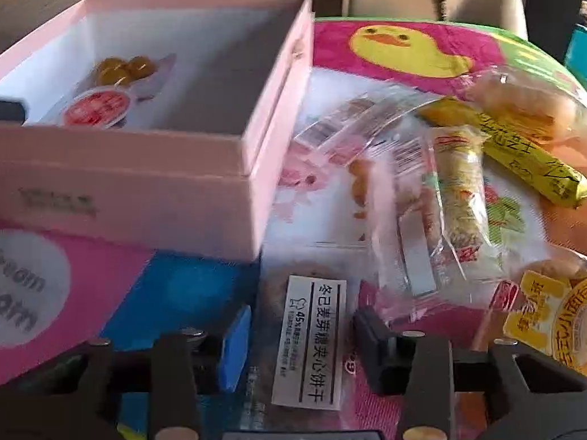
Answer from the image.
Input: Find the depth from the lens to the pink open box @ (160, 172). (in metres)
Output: ~0.159 metres.
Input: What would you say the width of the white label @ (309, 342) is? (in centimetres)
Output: ~2.6 centimetres.
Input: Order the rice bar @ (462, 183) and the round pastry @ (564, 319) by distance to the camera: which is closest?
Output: The round pastry.
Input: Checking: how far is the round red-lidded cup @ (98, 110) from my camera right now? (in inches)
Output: ~10.0 inches.
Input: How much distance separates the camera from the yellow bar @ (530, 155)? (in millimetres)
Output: ~237 millimetres.
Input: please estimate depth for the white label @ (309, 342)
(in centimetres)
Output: ~16.7 centimetres.
